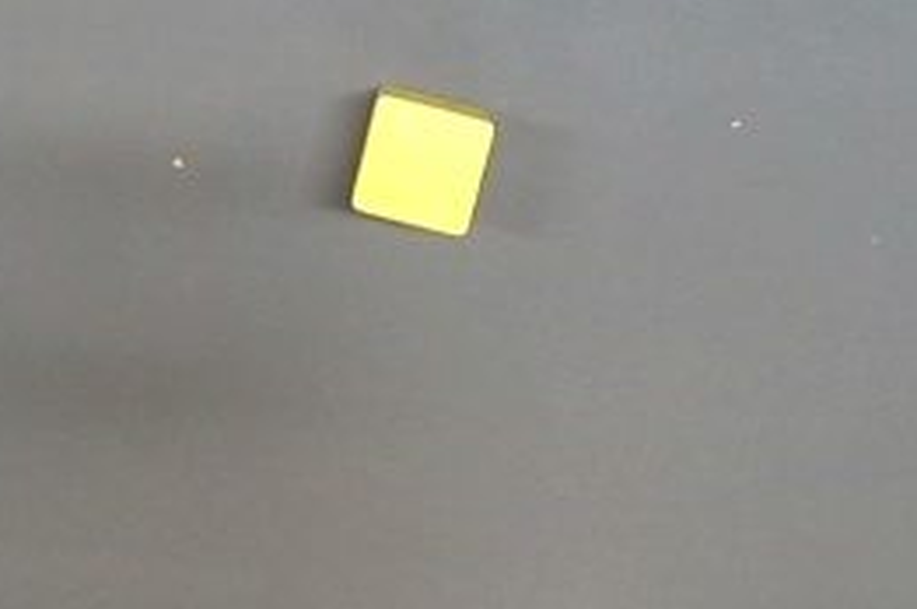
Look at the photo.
<question>Estimate the yellow block at (425, 155)'s real width, not how big it looks in the image. Give it in metres. Just the number.</question>
<answer>0.049</answer>
<question>At what distance from the camera does the yellow block at (425, 155) appear? Give it in metres. Just the number.</question>
<answer>0.561</answer>
